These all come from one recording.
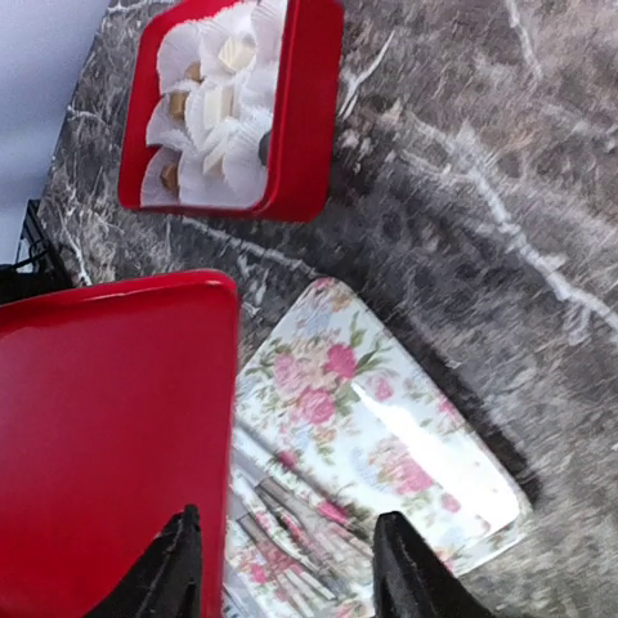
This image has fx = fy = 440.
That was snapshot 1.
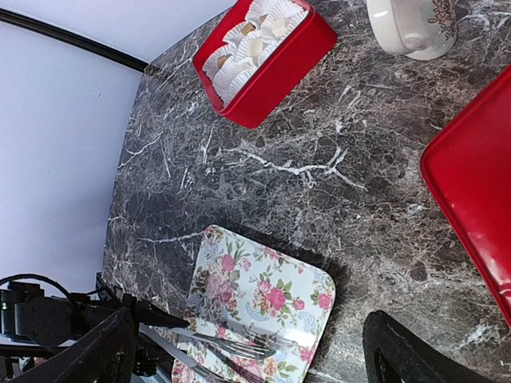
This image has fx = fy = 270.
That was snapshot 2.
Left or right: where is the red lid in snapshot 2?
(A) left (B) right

B

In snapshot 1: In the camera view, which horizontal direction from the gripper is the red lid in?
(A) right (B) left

B

